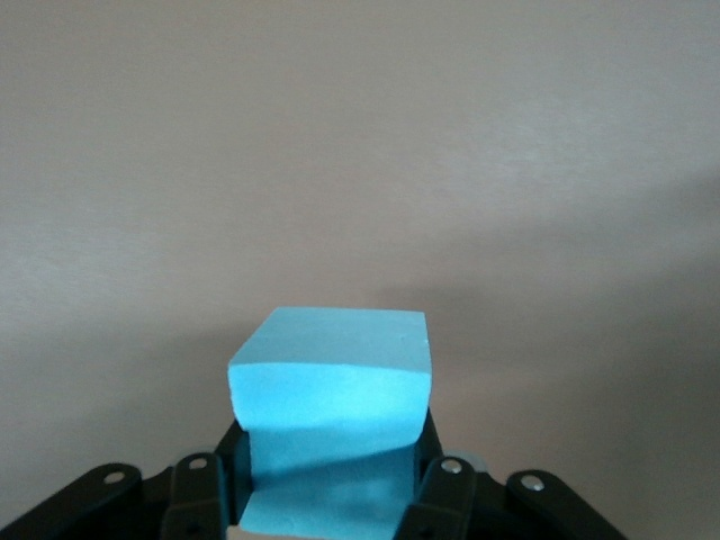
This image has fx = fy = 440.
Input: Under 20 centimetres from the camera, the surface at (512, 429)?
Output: No.
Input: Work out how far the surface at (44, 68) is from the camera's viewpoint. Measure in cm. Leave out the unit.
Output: 27.3
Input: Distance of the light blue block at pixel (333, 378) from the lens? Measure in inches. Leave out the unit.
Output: 5.0
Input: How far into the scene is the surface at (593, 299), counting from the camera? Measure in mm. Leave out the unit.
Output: 312
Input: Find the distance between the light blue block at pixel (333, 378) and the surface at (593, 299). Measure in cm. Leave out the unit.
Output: 25.4
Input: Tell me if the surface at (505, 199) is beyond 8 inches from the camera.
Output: Yes.
